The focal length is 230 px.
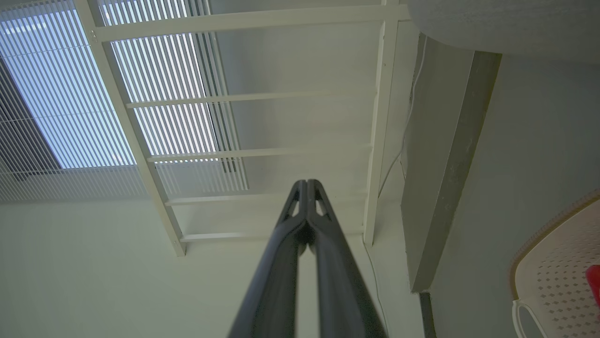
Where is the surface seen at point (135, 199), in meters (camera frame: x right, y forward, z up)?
(-0.867, 1.187, -0.165)

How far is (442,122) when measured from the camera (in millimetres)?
676

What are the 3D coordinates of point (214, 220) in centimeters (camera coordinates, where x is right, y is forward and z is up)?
(-39.5, 105.6, -24.3)

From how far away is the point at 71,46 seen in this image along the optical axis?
2.961 feet

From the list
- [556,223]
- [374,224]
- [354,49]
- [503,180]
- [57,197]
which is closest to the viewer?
[556,223]

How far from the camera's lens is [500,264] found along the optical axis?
22.66 inches

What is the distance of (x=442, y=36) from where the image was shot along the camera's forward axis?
29.7 centimetres

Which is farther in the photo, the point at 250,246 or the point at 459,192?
the point at 250,246

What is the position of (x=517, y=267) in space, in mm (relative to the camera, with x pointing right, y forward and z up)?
(357, 361, -163)

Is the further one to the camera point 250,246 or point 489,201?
point 250,246

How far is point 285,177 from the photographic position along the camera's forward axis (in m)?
1.128

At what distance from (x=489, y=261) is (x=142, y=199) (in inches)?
57.73

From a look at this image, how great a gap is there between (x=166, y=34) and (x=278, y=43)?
38.4 centimetres

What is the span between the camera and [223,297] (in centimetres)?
97.4

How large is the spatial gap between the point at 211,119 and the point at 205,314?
0.809m

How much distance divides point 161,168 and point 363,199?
900 millimetres

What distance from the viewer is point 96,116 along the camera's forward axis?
3.429ft

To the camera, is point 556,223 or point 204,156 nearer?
point 556,223

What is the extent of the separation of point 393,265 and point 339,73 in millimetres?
842

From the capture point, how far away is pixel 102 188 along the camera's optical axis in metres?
1.197

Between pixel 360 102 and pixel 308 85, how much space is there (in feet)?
0.743

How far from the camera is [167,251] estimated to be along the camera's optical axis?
1067 mm

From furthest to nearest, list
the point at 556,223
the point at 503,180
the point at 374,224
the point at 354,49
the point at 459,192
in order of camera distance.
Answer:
the point at 374,224 → the point at 354,49 → the point at 459,192 → the point at 503,180 → the point at 556,223
